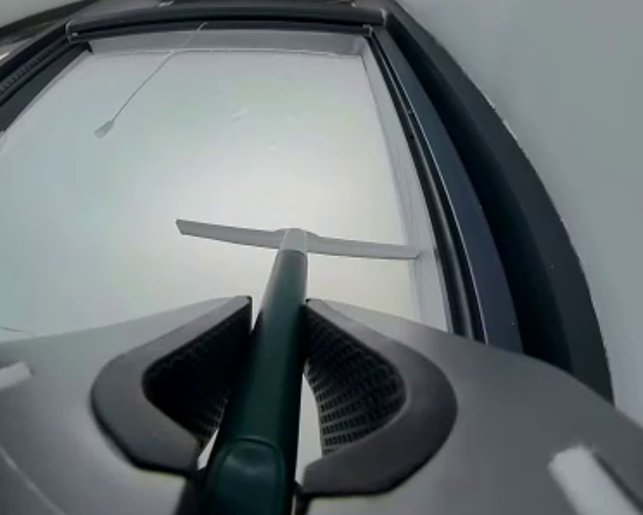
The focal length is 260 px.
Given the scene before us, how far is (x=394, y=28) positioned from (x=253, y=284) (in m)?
0.507

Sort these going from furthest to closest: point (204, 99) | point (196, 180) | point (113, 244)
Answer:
point (204, 99) → point (196, 180) → point (113, 244)

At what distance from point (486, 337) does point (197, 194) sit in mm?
300

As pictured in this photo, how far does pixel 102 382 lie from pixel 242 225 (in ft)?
0.774

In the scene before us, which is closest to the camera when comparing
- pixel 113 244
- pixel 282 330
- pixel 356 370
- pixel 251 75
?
pixel 356 370

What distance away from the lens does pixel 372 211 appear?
30.0 cm

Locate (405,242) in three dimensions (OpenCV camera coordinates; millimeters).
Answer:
(90, -14, 285)

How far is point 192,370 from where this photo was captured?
72mm

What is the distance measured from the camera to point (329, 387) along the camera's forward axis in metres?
0.097

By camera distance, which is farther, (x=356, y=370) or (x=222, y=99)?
(x=222, y=99)

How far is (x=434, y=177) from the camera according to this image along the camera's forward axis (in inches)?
9.21

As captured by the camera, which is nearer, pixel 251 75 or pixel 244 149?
pixel 244 149

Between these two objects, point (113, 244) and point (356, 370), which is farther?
point (113, 244)

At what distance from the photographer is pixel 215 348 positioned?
84mm

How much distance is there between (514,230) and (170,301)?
29.5 cm

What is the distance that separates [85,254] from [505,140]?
0.448m

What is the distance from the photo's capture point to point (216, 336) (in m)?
0.084

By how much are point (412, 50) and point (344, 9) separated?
0.200m

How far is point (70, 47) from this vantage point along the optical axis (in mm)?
323

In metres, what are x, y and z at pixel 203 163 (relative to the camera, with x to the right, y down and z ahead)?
(-0.151, -0.115, 0.298)

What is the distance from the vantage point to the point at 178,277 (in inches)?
9.33

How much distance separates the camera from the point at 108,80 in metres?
0.355

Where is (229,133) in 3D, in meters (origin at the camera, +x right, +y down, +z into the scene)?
(-0.130, -0.170, 0.326)
